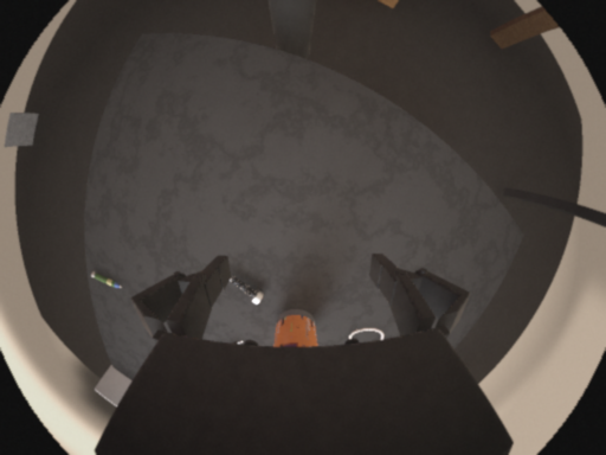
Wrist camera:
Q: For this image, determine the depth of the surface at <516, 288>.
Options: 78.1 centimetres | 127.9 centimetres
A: 127.9 centimetres
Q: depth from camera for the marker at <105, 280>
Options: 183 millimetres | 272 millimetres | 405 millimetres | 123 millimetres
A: 272 millimetres
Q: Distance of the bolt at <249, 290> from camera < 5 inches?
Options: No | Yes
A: No
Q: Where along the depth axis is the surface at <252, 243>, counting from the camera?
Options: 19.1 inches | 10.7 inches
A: 10.7 inches
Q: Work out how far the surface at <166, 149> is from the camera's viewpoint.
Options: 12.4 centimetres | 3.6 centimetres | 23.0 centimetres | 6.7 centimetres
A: 23.0 centimetres
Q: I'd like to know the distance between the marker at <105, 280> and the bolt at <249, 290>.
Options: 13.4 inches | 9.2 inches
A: 13.4 inches
